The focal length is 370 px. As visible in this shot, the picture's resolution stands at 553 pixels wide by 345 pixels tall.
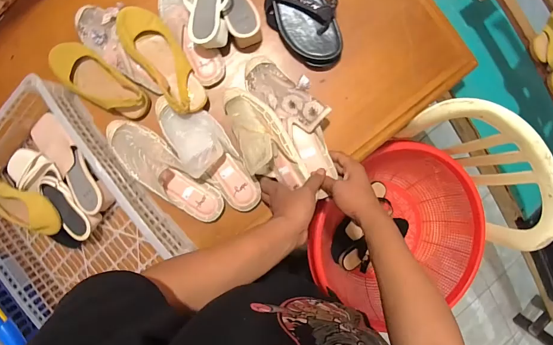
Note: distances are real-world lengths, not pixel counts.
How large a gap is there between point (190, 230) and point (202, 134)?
19.4 centimetres

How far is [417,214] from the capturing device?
3.329ft

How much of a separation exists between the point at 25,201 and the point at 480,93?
3.441 feet

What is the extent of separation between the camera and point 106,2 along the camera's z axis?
0.664 meters

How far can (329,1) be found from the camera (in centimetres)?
60.1

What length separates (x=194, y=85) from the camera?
621mm

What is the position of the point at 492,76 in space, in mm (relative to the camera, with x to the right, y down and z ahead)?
(561, -262, 823)

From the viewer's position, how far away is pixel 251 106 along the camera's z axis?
60.2 centimetres

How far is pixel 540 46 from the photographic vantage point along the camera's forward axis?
1.943 feet

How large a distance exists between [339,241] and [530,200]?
21.76 inches

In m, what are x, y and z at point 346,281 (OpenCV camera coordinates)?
(0.183, 0.284, 0.921)

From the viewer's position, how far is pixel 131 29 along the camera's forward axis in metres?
0.586

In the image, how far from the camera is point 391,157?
98.0 centimetres

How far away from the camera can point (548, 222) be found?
2.090 ft

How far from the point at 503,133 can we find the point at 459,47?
0.202m

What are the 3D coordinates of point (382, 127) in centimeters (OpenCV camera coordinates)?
(20.3, -8.7, 68.5)

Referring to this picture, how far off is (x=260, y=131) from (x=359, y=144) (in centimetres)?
20.4

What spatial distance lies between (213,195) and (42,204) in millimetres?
333
